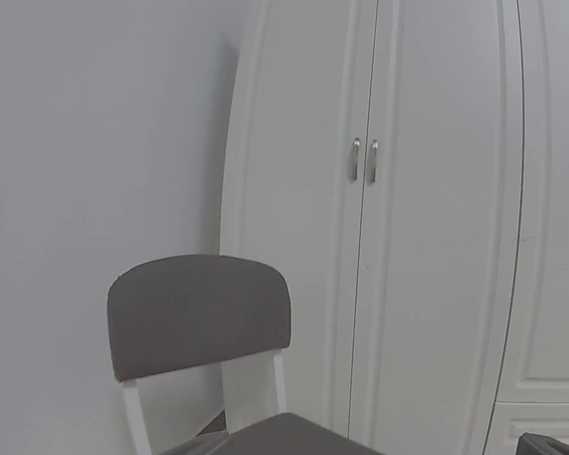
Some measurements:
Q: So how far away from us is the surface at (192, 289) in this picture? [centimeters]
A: 57.0
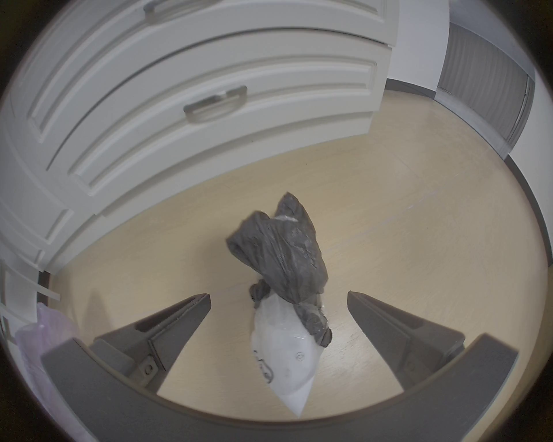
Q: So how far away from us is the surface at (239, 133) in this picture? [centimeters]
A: 26.2
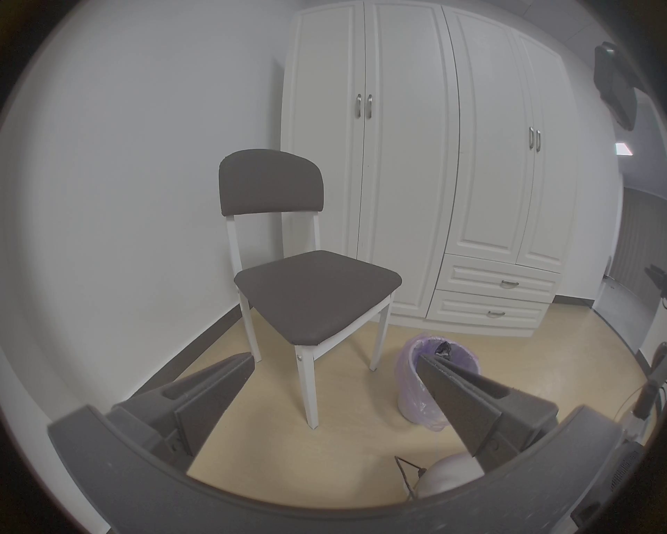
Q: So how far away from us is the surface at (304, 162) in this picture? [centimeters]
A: 59.2
